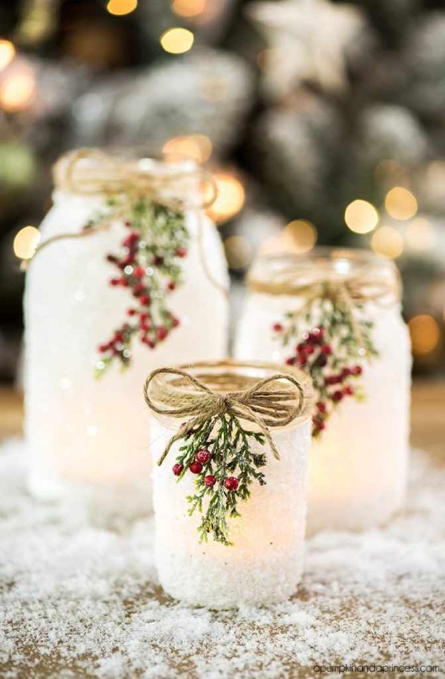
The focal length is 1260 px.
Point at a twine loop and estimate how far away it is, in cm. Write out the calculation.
Position in the image: (233, 403)
Opposite edges: (144, 398), (306, 403)
Apparent span = sqrt((306 - 144)**2 + (403 - 398)**2) = 162 px
True span ~ 7.4 cm
Distance = focal length * true span / apparent span = 1260 * 7.4 / 162 = 57.6 cm
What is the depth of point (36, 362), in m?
0.704
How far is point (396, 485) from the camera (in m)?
0.688
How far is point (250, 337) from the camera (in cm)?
68.0
